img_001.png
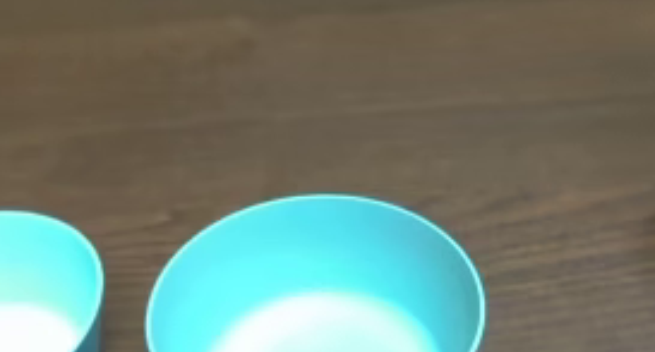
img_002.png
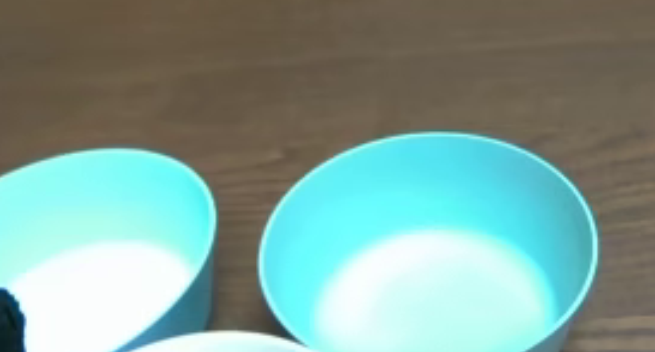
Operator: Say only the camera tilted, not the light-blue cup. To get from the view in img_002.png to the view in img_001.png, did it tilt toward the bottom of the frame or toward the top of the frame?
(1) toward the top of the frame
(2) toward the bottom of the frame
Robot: (1)
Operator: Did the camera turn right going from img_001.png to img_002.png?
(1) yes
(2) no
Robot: (2)
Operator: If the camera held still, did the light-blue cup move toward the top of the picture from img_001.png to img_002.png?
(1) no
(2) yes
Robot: (2)
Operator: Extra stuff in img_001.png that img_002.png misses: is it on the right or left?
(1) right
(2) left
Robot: (1)
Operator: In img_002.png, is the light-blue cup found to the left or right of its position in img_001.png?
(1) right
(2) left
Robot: (1)
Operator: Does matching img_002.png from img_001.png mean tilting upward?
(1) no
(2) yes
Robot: (1)
